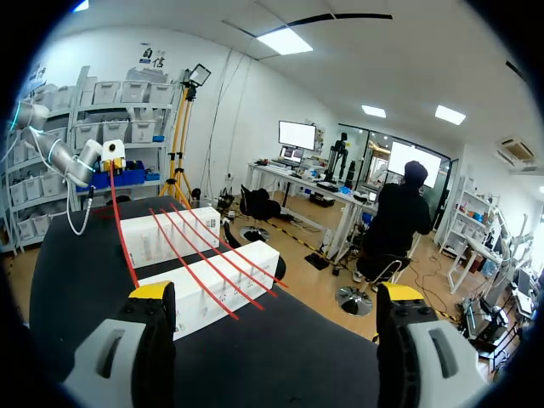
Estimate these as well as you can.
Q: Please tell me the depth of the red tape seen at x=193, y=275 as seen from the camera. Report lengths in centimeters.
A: About 24.8 cm.
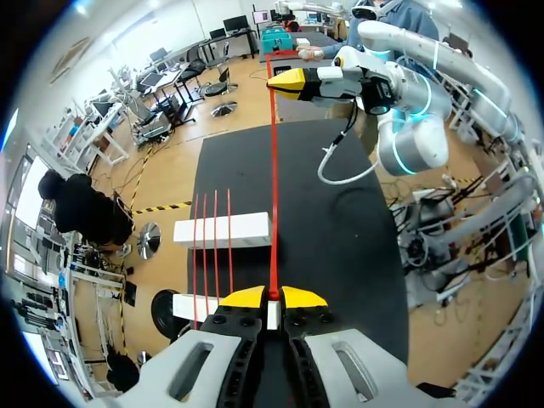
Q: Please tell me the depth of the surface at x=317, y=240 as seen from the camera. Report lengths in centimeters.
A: About 52.1 cm.
